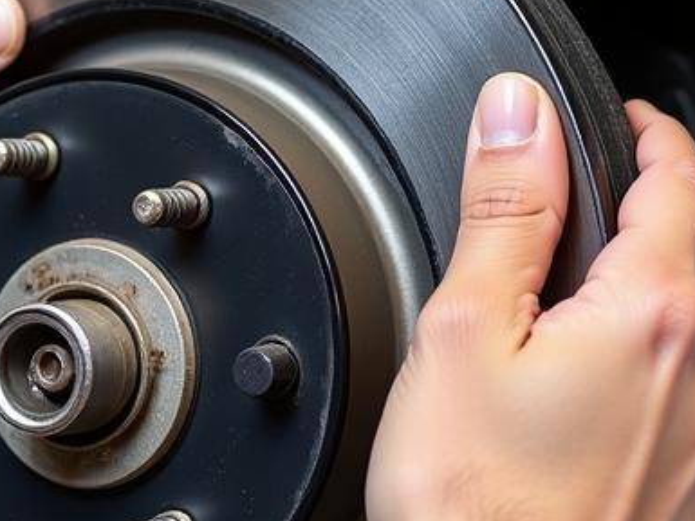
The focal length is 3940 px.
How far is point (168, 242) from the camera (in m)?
1.078
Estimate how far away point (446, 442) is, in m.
0.961
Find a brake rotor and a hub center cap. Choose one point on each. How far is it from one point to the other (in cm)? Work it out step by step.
Brake rotor: at (138, 341), depth ≈ 107.3 cm
Hub center cap: at (89, 365), depth ≈ 106.3 cm
Gap in the image plane ≈ 1.4 cm
Depth gap = 107.3 − 106.3 = 1.0 cm
Straight-line distance = √(gap in the image plane² + depth gap²) = √(1.4² + 1.0²) = 1.7 cm
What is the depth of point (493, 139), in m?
1.018
